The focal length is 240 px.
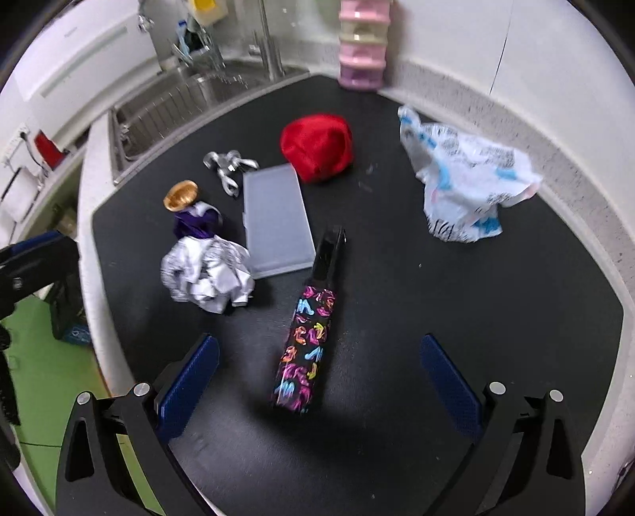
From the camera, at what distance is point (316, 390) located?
0.14m

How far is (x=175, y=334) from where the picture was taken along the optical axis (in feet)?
0.53

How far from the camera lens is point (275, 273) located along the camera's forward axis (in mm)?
176

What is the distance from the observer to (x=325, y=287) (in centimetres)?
15.2

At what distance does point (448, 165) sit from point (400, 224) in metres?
0.07

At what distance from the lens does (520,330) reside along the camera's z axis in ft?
0.48

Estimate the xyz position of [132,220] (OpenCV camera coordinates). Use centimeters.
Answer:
(-21.9, -5.8, 21.9)

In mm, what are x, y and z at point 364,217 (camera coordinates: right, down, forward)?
(37, -43, 196)

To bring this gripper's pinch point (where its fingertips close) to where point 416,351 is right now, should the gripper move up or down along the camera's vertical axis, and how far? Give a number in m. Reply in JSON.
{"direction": "down", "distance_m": 0.019}

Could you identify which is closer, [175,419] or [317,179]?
[175,419]

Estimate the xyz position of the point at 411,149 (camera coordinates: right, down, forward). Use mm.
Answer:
(94, -124, 216)

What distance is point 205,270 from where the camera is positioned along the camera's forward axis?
0.14m

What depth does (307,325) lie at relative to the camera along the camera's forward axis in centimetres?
13.9

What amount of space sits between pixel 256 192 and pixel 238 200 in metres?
0.02

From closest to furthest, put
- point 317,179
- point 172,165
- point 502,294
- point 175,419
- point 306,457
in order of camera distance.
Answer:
point 175,419 < point 306,457 < point 502,294 < point 317,179 < point 172,165

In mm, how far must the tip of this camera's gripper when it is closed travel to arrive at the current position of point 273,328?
47

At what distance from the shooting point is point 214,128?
0.28 m

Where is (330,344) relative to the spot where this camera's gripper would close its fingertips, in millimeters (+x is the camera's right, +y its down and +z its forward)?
(6, 13, 26)

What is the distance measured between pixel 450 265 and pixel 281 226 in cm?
13.8

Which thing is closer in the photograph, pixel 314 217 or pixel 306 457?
pixel 306 457

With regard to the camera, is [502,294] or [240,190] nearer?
[502,294]

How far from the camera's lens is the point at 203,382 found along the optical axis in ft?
0.28

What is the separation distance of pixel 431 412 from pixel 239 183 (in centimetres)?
25.5

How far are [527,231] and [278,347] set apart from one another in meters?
0.26

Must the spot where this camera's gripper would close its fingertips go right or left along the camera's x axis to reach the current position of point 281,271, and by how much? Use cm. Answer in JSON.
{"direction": "left", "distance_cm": 2.9}

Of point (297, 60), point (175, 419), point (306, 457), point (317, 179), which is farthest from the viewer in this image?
point (297, 60)
